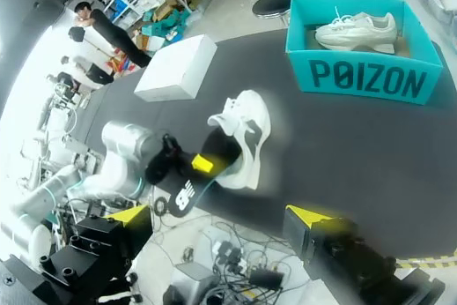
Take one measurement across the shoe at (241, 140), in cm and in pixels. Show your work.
Real size ≈ 23.6 cm
Opposite edges: (236, 98), (248, 187)
Apparent size = √((248 - 236)² + (187 - 98)²) = 90 px
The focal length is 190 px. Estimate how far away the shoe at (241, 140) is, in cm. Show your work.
Distance from the camera = focal length × real size / apparent size = 190 × 23.6 / 90 = 49.8 cm
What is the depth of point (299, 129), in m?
0.456
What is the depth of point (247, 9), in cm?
216.5
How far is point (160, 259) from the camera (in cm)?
144.5
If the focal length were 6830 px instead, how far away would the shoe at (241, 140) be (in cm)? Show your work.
Distance from the camera = focal length × real size / apparent size = 6830 × 23.6 / 90 = 1791.0 cm
